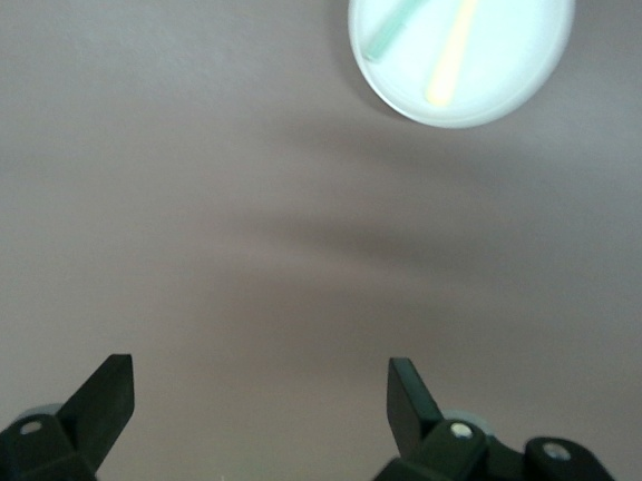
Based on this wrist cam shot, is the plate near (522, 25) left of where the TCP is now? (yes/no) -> No.
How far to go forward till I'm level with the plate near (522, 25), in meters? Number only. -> 0.271
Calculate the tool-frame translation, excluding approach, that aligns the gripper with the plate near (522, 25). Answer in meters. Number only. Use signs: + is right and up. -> (0.235, 0.227)
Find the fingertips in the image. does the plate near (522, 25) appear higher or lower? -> Higher.
